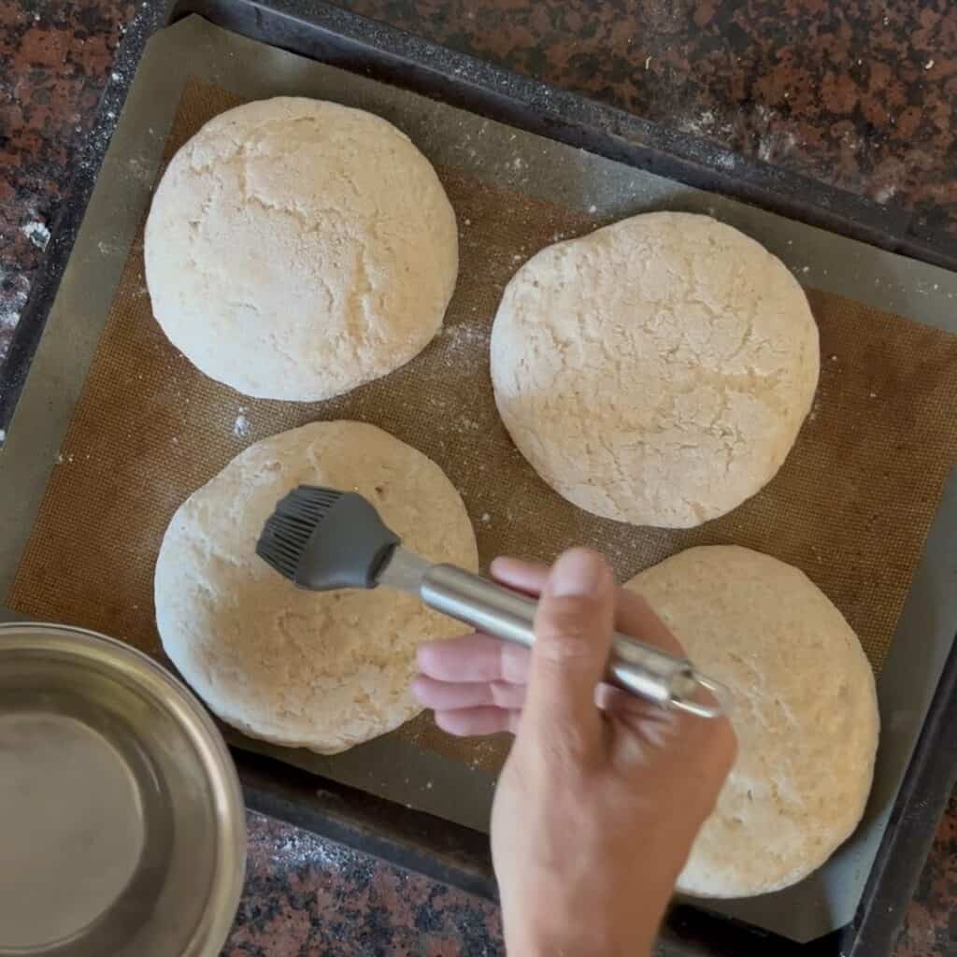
The gray silicone brush head is roughly 4.3 centimetres across.
Measured in 3D, the distance from the stainless steel brush handle at (x=519, y=631) to the risen bread dough round at (x=772, y=715) is 20.9 centimetres.
Setting the stainless steel brush handle against the risen bread dough round at (x=772, y=715), the bigger one is the risen bread dough round.
Given the risen bread dough round at (x=772, y=715) and the stainless steel brush handle, the farther one from the lens is the risen bread dough round.
The gray silicone brush head appears at a camera distance of 62.3 centimetres.
